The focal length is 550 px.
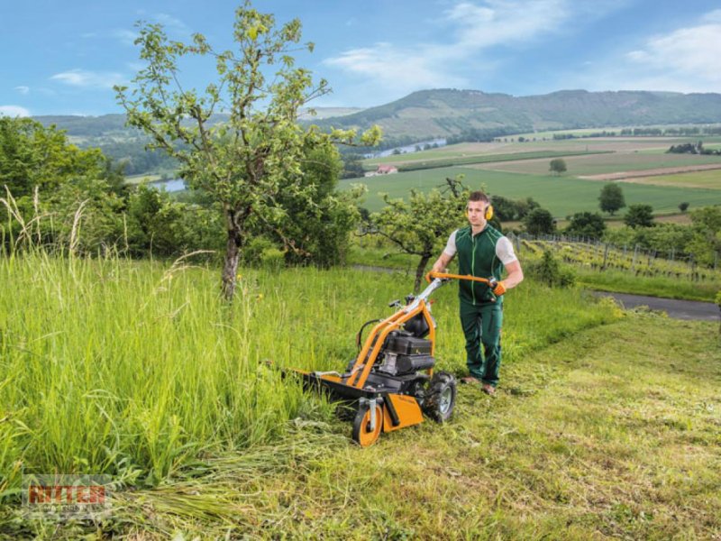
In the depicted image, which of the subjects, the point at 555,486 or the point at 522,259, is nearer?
the point at 555,486

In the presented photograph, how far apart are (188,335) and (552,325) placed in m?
8.06

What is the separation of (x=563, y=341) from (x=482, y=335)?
4.76m

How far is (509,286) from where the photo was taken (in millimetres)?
5180

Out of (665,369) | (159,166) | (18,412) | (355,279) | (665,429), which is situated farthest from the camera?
(159,166)

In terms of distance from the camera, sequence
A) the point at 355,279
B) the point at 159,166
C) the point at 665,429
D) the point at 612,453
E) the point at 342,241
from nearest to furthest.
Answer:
the point at 612,453 → the point at 665,429 → the point at 355,279 → the point at 342,241 → the point at 159,166

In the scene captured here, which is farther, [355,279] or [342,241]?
[342,241]

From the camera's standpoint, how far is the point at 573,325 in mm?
10953

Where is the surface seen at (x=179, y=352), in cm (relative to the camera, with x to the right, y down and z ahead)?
(-123, 56, 374)

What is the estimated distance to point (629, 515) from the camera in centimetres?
326

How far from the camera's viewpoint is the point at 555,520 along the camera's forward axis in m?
3.09

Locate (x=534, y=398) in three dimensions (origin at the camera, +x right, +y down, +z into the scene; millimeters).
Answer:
(1869, 1377, 5875)

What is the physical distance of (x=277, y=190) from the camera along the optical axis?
7.66m

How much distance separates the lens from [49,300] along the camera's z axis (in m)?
3.69

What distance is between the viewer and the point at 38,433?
2.88 meters

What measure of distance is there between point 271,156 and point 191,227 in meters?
5.30

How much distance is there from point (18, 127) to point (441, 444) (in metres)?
28.6

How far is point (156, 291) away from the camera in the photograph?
372 cm

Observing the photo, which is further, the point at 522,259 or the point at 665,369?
the point at 522,259

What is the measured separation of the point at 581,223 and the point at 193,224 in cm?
3810

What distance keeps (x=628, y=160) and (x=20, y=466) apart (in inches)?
3454

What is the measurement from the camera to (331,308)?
9.18 m

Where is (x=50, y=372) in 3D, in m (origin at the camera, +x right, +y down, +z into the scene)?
(-1.84, 0.61, 3.26)
